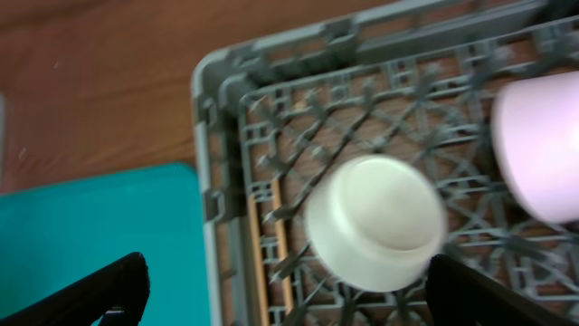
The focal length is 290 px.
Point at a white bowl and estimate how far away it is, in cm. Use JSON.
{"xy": [374, 215], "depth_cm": 22.4}
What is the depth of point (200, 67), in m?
0.292
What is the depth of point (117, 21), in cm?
47.0
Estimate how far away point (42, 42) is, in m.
0.513
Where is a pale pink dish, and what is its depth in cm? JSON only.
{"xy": [536, 111], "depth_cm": 20.0}
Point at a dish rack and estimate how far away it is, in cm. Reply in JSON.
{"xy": [292, 107], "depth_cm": 35.6}
